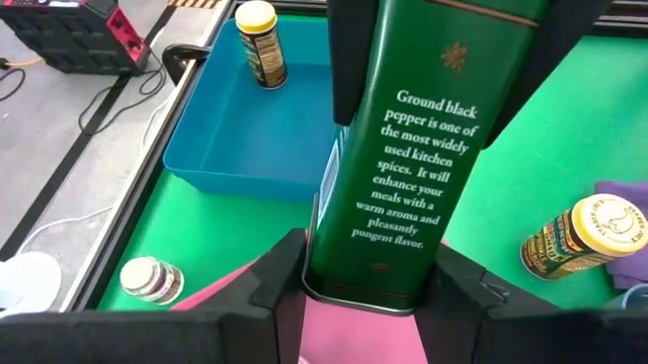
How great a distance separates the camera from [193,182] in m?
0.379

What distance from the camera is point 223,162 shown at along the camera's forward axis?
1.413 ft

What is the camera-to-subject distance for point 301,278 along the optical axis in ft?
0.276

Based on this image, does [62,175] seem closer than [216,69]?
No

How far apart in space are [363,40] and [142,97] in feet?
6.321

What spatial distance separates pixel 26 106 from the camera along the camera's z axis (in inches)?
67.12

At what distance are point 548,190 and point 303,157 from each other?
0.301 meters

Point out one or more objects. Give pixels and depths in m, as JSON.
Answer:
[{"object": "blue tray", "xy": [238, 152], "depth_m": 0.437}]

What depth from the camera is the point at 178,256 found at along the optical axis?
375 mm

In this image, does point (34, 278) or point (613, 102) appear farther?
point (34, 278)

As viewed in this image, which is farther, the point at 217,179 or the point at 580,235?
the point at 217,179

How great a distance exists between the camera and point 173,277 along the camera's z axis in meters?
0.339

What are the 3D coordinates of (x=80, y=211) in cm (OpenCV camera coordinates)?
(-104.9, 11.3, 138.1)

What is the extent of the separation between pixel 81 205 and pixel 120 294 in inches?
52.26

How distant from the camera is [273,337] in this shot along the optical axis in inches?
2.41

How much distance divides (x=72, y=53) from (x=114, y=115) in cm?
41.3

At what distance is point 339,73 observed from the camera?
67mm

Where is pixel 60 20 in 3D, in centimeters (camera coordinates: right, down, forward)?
(-123.0, -76.0, 149.7)
